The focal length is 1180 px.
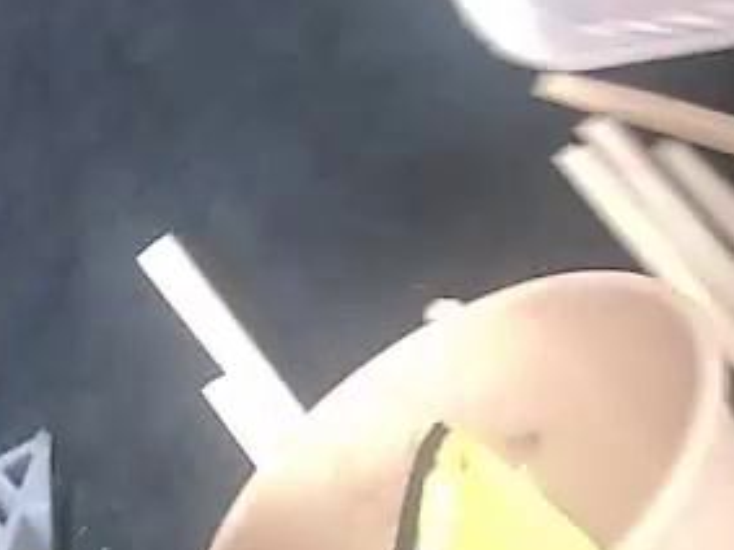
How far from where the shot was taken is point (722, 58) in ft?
0.645

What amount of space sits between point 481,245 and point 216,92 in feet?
0.163

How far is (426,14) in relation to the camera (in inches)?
7.53

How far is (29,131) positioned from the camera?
18.9cm

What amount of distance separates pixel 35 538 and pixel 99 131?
0.304ft

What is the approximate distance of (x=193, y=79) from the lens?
0.190m

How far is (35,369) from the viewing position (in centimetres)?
19.5

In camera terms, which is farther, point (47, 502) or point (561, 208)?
point (561, 208)

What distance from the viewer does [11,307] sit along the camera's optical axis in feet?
0.633

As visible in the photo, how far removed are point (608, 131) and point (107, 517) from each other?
10.5cm

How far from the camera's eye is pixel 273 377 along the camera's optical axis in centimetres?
19.8

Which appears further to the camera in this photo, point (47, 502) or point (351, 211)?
point (351, 211)

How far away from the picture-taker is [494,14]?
192mm

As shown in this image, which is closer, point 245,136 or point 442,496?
point 442,496

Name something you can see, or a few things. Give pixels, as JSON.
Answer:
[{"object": "paper cup", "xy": [683, 478]}]

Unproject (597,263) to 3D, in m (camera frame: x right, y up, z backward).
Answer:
(0.037, 0.002, -0.200)

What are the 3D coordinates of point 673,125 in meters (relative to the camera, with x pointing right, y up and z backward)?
(0.048, 0.023, -0.197)
